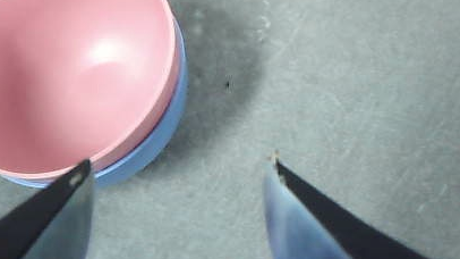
| the blue bowl @ 156,140 left/right from fingers | Left 1.3 cm |
| the blue bowl @ 156,140 forward separation from fingertips along the gripper's axis | 15.3 cm |
